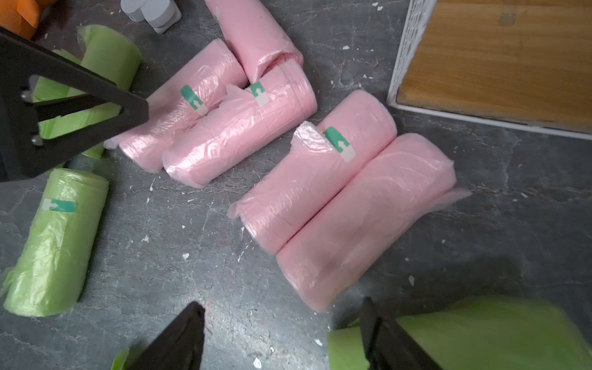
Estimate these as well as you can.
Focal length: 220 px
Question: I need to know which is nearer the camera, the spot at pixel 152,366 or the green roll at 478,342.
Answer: spot at pixel 152,366

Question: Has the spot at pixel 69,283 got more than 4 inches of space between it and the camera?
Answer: yep

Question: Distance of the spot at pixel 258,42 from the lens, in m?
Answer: 0.202

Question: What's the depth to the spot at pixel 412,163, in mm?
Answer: 153

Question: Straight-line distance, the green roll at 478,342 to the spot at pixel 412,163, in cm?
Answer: 10.6

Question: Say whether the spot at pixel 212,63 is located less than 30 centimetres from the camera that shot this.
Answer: yep

